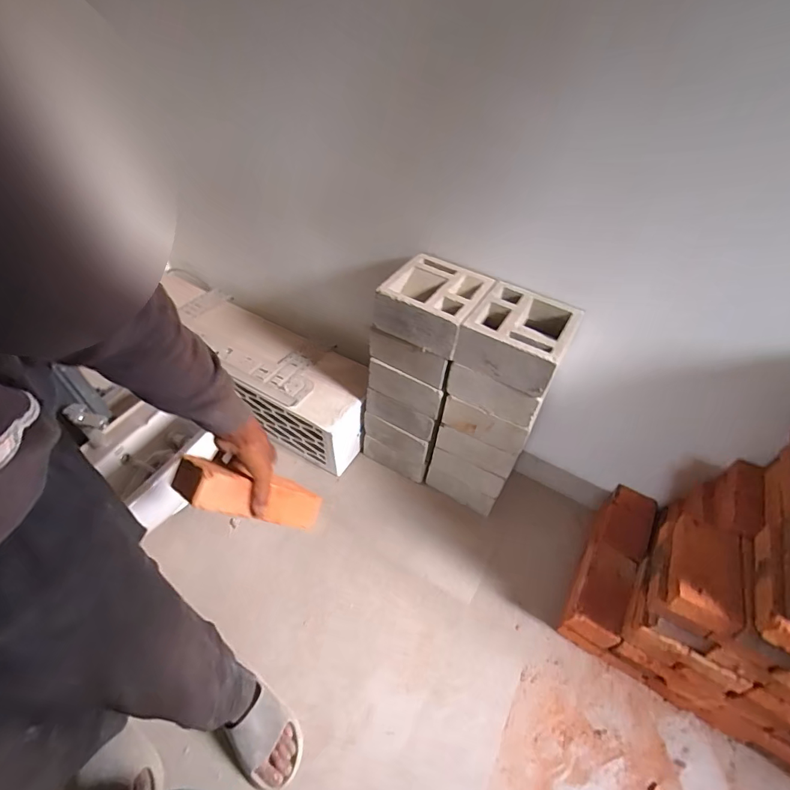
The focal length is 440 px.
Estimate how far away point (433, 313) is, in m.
0.924
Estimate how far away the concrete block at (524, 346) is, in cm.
92.5
